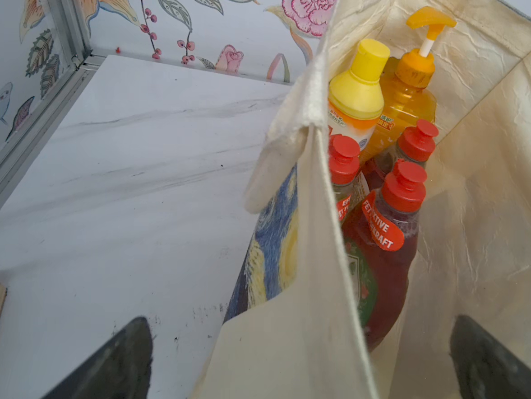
(1) Do you know how wide the red cap located at 404,192 is (centimetres)? Roughly is fine. Format: JSON
Solution: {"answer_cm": 3}
